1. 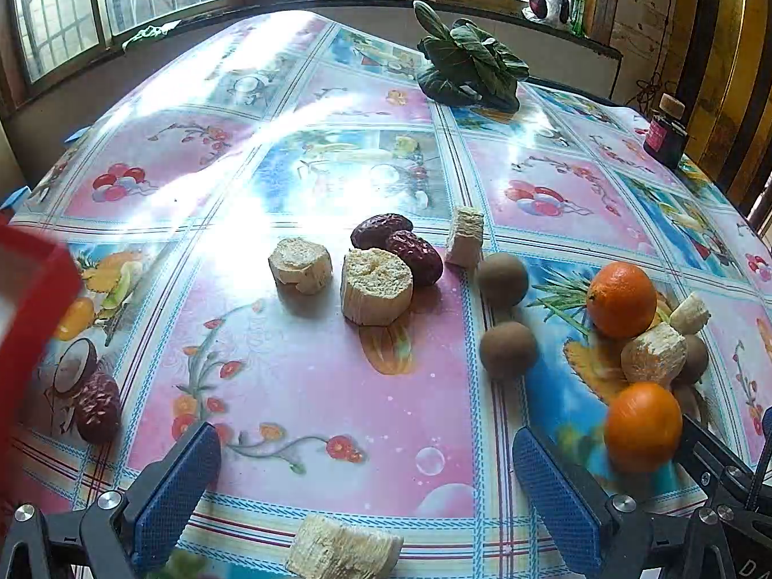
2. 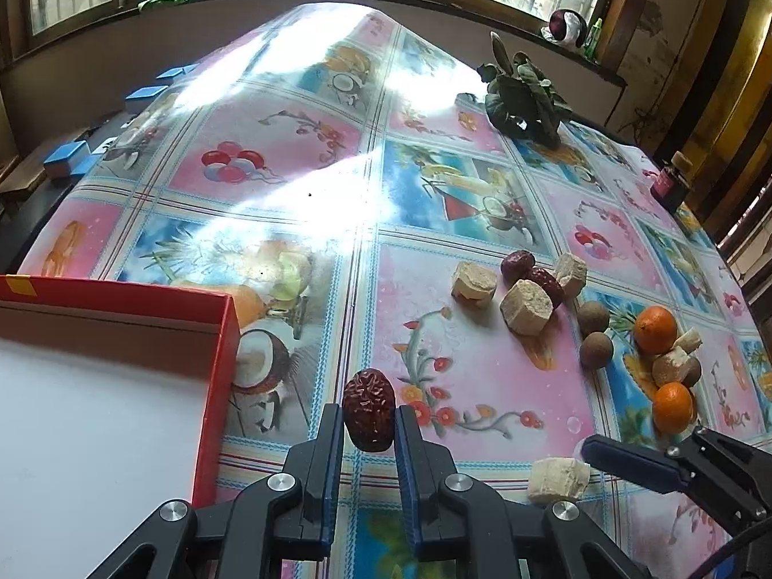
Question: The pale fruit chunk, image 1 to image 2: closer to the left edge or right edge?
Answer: right edge

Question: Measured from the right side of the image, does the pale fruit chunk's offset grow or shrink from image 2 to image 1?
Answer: grow

